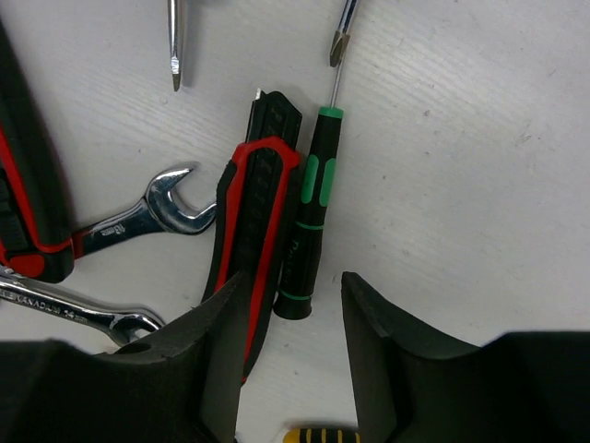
From the lens, the surface at (562, 137) is about 0.150 metres away.
Looking through the camera, the slim green screwdriver at (310, 217) is about 0.157 metres away.
The photo places the red-handled cutter at (258, 212) at a depth of 0.156 metres.
Checking the surface at (371, 14) against the surface at (515, 292), the one with less depth is the surface at (371, 14).
The real-world distance between the surface at (447, 100) and the slim green screwdriver at (310, 217) is approximately 0.074 metres.
Seen from the camera, the surface at (313, 163) lies at a depth of 0.150 metres.
The surface at (447, 100) is at a depth of 0.146 metres.
